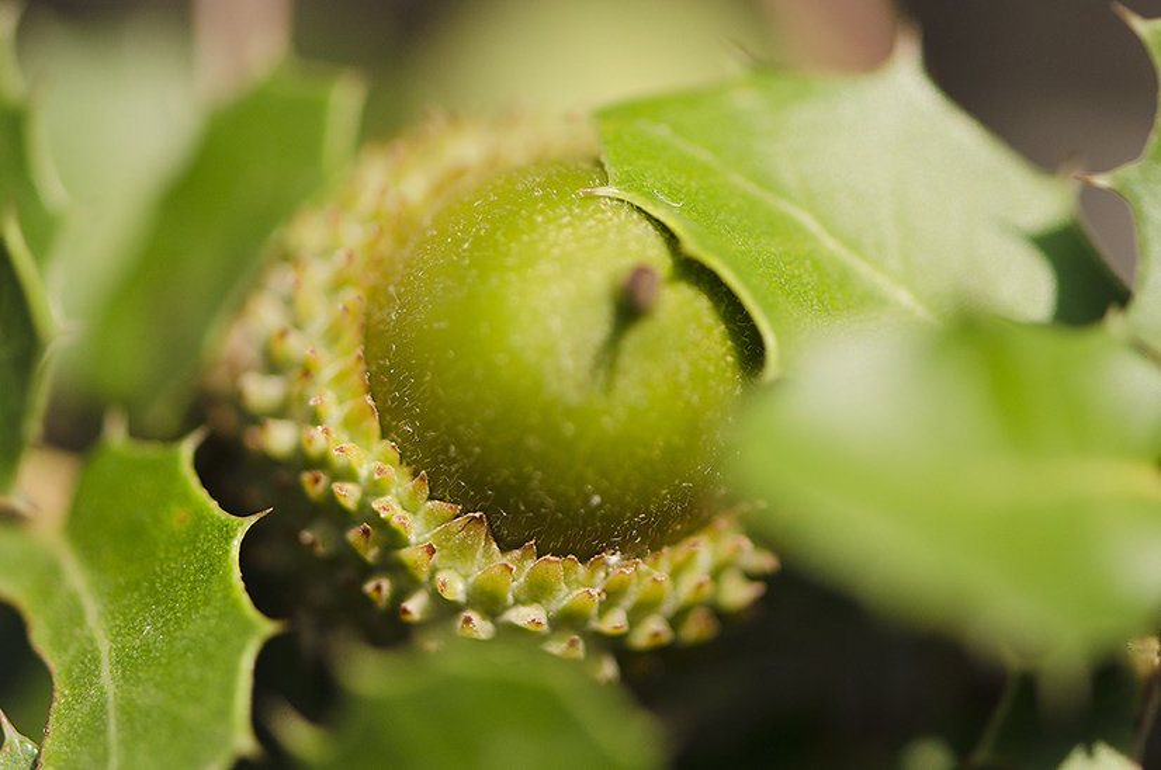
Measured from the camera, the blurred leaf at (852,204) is 63 millimeters away.
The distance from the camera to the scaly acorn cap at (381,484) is 63 millimeters.
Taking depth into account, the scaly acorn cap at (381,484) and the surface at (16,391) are 16 millimeters apart.
